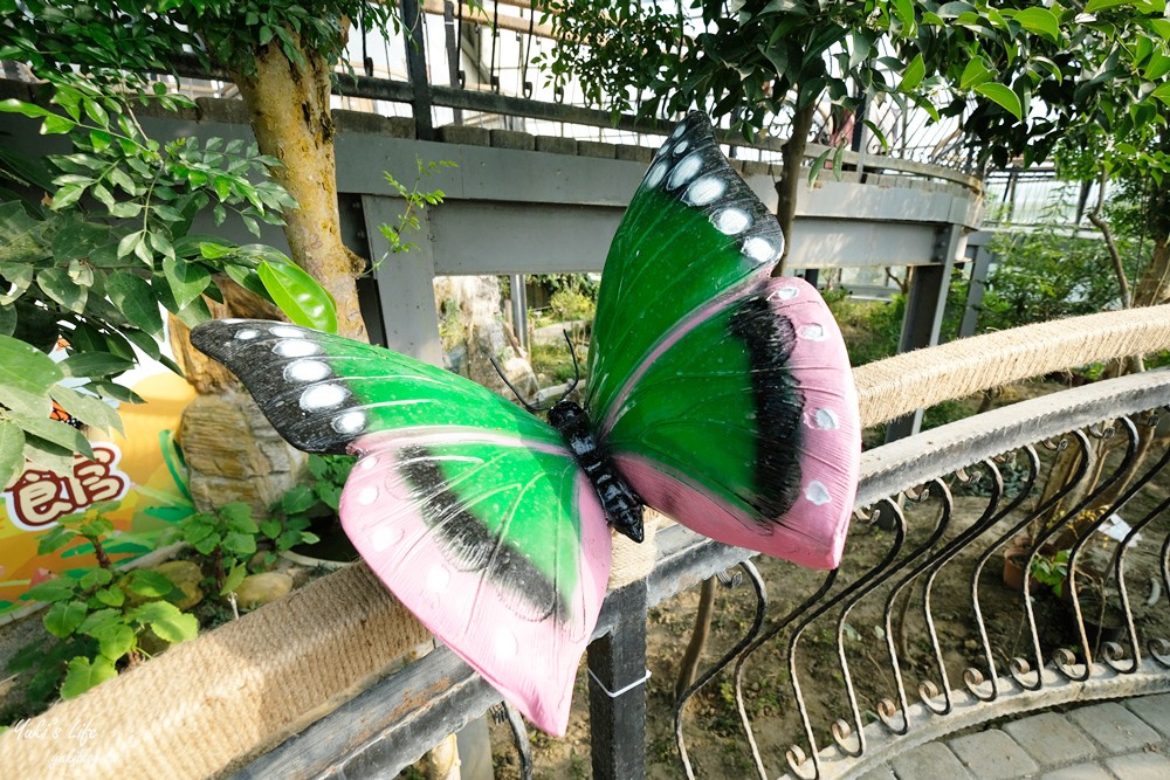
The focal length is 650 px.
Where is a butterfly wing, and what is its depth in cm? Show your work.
Location: (723, 366)
Edges: (663, 145), (783, 556)
Apparent size = sqrt((783 - 663)**2 + (556 - 145)**2) = 428 px
Actual size ~ 41.2 cm
Depth = focal length * actual size / apparent size = 650 * 41.2 / 428 = 62.6 cm
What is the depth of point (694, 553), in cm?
70.2
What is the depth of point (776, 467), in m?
0.532
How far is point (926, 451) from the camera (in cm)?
79.7
